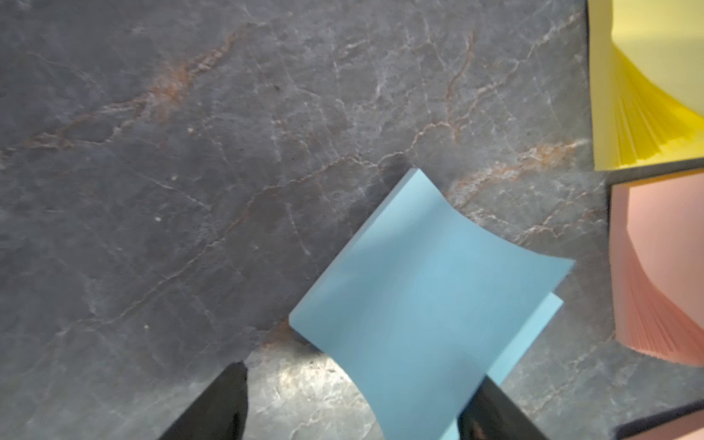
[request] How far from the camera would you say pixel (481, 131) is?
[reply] ~131 mm
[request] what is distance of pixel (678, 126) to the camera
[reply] ~112 mm
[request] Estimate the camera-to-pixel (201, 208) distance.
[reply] ~111 mm
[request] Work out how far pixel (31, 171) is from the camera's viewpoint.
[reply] ~100 mm
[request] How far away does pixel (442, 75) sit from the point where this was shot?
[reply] ~126 mm
